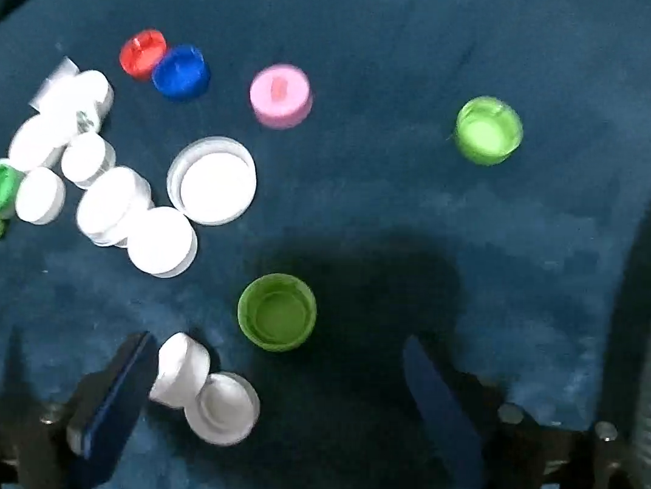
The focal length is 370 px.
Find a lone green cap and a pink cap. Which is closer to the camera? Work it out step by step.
Lone green cap: pixel (489, 130), depth ~ 14.5 cm
Pink cap: pixel (280, 94), depth ~ 17.0 cm
Compare the depths: 14.5 < 17.0
Closer to the camera: lone green cap
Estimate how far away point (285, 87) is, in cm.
17.0
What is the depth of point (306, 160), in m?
0.170
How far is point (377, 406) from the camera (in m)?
0.140
